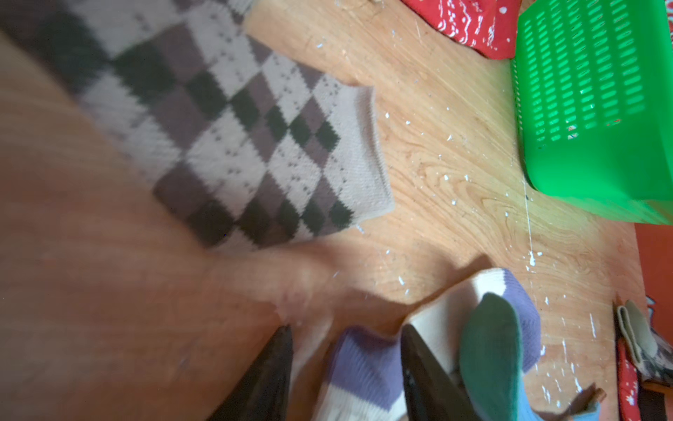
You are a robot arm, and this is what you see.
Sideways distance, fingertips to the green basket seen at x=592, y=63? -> right 0.206 m
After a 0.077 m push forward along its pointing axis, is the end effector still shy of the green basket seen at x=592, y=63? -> yes
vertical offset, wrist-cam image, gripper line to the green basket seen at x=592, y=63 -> up 0.097 m
